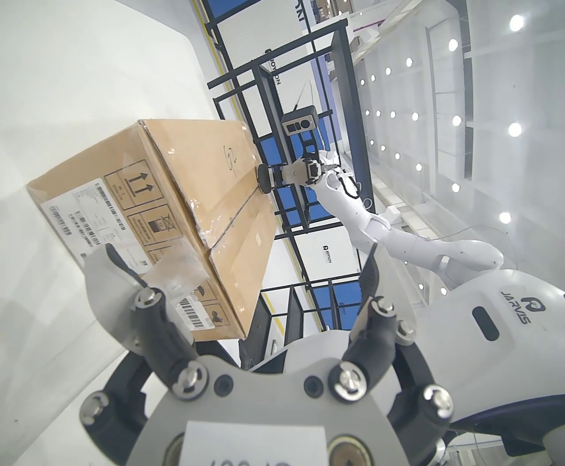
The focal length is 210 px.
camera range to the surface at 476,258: 494 millimetres.
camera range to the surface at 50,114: 226 millimetres.
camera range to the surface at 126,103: 345 millimetres.
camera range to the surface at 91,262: 81 millimetres.
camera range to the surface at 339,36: 700 millimetres.
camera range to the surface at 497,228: 4115 millimetres.
